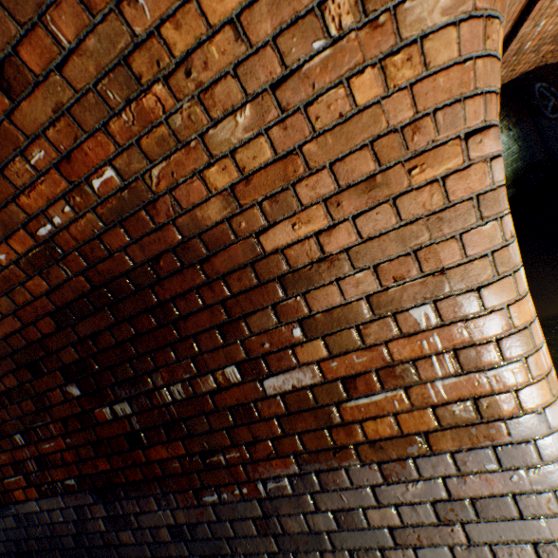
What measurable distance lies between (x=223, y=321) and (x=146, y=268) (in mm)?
395

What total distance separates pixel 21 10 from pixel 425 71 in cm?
113

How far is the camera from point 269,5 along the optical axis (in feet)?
2.65

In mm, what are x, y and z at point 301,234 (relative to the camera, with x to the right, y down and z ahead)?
(79, -156, 1084)

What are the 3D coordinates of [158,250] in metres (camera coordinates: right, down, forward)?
(-0.49, -0.12, 1.23)

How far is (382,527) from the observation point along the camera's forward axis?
4.06 feet

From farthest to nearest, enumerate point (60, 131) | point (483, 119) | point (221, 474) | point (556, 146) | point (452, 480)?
1. point (556, 146)
2. point (221, 474)
3. point (452, 480)
4. point (60, 131)
5. point (483, 119)

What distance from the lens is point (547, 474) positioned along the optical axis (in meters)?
1.03

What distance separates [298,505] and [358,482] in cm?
32

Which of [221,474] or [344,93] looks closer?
[344,93]

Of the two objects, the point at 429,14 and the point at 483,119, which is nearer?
the point at 429,14

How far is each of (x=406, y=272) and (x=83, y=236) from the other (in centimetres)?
127

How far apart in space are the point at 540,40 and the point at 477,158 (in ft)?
16.8

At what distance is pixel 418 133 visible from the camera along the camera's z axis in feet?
2.97

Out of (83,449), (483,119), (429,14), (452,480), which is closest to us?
(429,14)

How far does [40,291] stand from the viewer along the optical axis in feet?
4.74

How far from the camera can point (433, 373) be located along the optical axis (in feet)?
3.54

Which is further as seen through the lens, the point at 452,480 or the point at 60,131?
the point at 452,480

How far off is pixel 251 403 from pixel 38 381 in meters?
1.31

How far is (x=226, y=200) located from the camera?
42.9 inches

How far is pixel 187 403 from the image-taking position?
1.44m

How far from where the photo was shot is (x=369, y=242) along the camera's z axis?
1.04 m

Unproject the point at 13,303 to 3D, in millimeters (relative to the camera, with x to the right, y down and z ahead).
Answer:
(-1337, 123, 1513)
